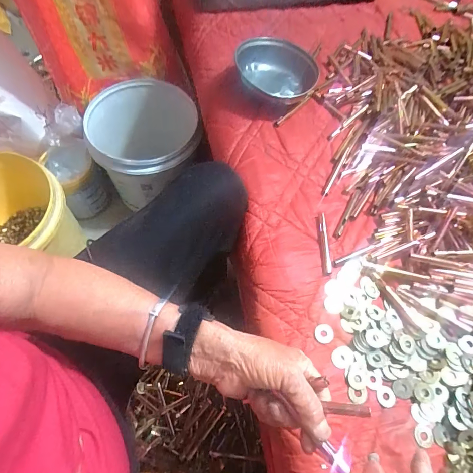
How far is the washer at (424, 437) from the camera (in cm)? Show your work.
Edge pixels: (424, 424), (424, 448)
Physical size ≈ 2.6 cm
Size in the image = 448 − 424 = 24 px
Focal length ≈ 330 px
Distance = focal length × physical size / size in the image = 330 × 2.6 / 24 = 35.8 cm
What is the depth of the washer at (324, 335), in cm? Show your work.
Edge pixels: (324, 323), (324, 344)
Physical size ≈ 2.5 cm
Size in the image = 344 − 323 = 21 px
Distance = focal length × physical size / size in the image = 330 × 2.5 / 21 = 39.3 cm
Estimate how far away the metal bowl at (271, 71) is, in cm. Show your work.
Edge pixels: (236, 68), (318, 68)
Physical size ≈ 14.2 cm
Size in the image = 318 − 236 = 82 px
Distance = focal length × physical size / size in the image = 330 × 14.2 / 82 = 57.1 cm
